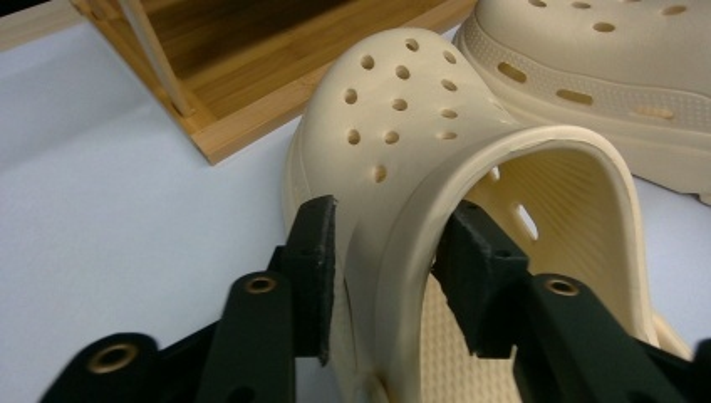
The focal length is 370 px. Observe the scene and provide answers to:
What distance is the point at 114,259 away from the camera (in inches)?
7.12

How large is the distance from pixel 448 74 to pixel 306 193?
0.263 feet

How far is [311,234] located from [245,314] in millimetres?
25

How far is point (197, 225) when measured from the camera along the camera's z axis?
0.192 metres

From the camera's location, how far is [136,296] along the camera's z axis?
6.76 inches

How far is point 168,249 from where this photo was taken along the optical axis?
18.4 centimetres

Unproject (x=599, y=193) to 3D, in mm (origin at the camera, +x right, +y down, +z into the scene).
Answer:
(73, -2, 108)

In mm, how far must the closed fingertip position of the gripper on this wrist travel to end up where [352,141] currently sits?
48

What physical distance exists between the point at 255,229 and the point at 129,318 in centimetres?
6.9

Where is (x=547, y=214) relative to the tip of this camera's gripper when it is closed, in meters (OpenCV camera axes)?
(0.068, -0.003, 0.032)

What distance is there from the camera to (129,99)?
0.783 feet

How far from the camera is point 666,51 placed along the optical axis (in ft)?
0.558

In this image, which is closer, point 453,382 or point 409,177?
point 409,177

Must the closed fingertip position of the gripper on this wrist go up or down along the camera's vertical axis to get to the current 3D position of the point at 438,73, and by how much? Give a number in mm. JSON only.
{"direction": "up", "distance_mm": 63}

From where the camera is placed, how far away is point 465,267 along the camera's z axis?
82mm

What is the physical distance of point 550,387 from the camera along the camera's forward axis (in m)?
0.063

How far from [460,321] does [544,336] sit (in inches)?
0.93

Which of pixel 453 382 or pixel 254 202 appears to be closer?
pixel 453 382

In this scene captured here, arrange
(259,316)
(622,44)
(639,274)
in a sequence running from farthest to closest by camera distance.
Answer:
(622,44) → (639,274) → (259,316)

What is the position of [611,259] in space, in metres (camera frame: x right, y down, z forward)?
(0.082, 0.018, 0.115)

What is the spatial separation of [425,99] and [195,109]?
0.150m

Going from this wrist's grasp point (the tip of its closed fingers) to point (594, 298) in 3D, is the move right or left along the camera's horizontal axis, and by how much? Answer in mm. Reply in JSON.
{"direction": "right", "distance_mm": 34}

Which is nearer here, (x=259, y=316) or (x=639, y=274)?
(x=259, y=316)

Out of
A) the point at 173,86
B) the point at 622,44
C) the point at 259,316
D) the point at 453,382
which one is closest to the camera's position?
the point at 259,316

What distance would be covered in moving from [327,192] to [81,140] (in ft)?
0.592

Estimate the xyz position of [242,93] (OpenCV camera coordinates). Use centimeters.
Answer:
(-7.4, -7.1, 23.7)

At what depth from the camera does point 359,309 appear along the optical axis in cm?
10.1
